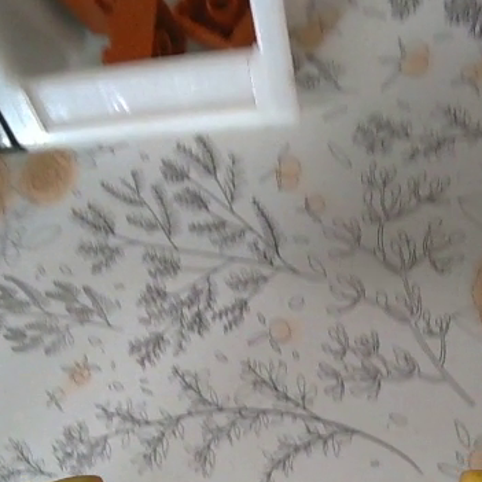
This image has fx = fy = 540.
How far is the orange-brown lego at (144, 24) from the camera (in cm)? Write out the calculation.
True size: about 2.7 cm
Endpoints: (110, 29), (175, 20)
Apparent size = sqrt((175 - 110)^2 + (29 - 20)^2) = 66 px
Distance from the camera = focal length * true size / apparent size = 540 * 2.7 / 66 = 22.1 cm
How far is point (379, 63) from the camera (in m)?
0.22
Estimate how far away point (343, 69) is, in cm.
22.8
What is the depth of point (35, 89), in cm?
20.7
